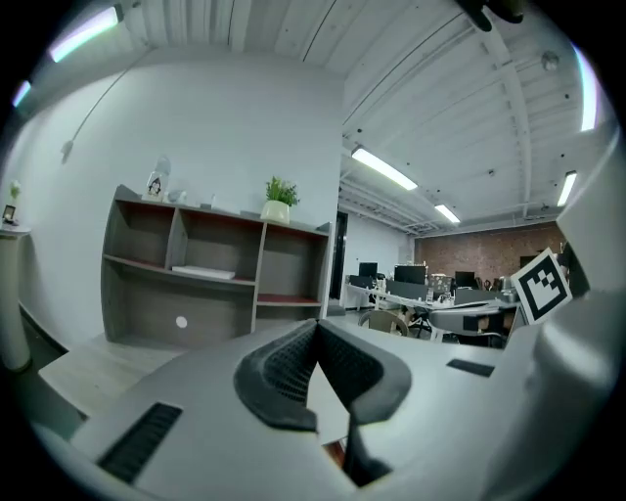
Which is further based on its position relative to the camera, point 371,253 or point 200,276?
point 371,253

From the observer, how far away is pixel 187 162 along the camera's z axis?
47.2 centimetres

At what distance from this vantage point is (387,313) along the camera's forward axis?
1.541 m

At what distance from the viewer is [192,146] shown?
47.6cm

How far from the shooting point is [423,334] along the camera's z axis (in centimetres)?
226.6

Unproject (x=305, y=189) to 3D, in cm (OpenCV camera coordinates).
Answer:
(-3.6, -28.9, 68.1)

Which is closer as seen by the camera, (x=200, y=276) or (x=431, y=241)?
(x=200, y=276)

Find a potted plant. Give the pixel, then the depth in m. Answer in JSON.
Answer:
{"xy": [280, 197], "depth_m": 0.506}

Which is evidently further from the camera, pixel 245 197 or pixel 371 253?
pixel 371 253

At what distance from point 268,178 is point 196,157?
351 mm

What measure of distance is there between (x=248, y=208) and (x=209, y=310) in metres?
0.444

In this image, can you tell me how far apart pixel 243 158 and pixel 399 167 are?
2.605 m

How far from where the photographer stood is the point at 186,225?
0.443m

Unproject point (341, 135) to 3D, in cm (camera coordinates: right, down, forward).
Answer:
(18.6, -73.7, 80.9)

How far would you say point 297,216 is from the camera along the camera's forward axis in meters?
0.658

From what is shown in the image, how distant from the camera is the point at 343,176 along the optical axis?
7.767 feet

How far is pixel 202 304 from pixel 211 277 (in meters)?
0.195

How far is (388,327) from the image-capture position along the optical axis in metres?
1.502
